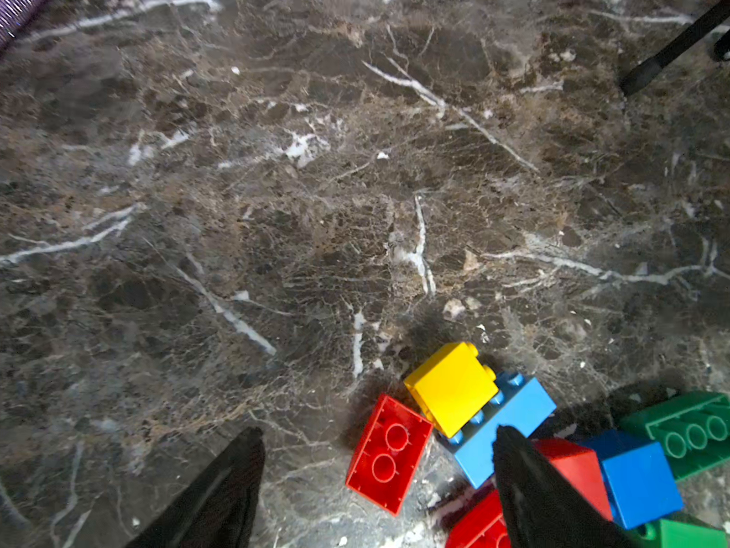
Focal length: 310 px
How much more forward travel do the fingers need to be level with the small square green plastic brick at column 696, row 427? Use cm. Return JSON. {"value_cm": 6.6}
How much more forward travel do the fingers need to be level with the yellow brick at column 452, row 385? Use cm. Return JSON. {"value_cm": 6.3}
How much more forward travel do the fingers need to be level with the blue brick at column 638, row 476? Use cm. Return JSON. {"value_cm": 4.0}
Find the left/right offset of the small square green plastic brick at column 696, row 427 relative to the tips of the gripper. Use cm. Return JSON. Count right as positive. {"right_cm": 20.2}
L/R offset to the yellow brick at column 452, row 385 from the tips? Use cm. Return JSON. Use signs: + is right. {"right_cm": 4.4}
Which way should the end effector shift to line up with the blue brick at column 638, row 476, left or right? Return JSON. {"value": "right"}
